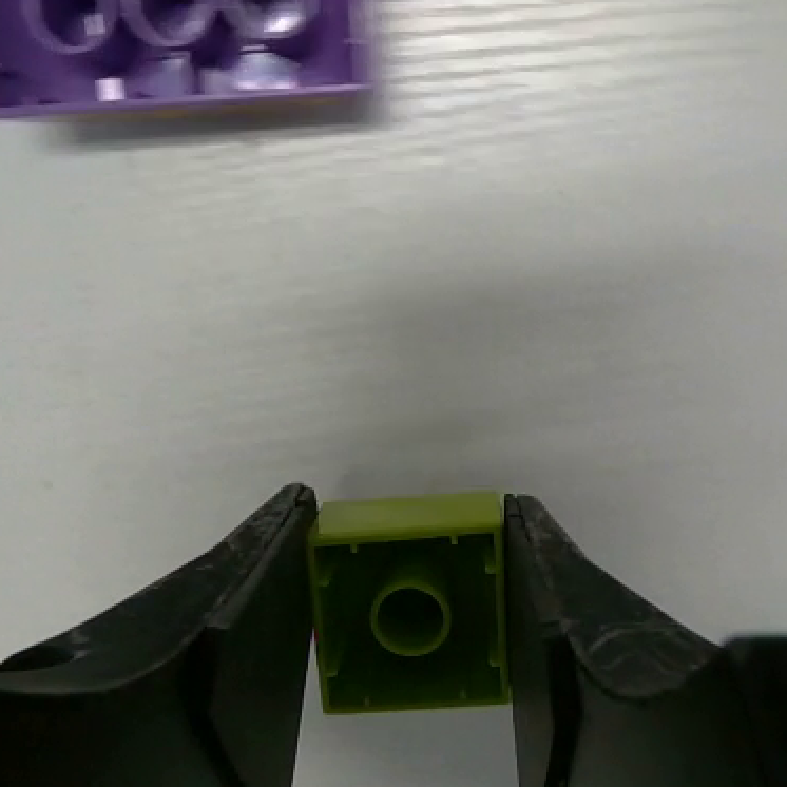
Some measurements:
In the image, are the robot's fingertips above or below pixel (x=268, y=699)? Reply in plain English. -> In the image, the robot's fingertips are above pixel (x=268, y=699).
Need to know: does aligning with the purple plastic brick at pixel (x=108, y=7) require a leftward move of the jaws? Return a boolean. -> True
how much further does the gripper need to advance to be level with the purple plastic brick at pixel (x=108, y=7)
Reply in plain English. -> Still 4.8 centimeters.
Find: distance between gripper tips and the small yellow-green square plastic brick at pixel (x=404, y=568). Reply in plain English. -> Around 1.9 centimeters to the small yellow-green square plastic brick at pixel (x=404, y=568).
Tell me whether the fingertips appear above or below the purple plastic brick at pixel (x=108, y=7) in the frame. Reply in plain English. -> The fingertips appear below the purple plastic brick at pixel (x=108, y=7) in the frame.
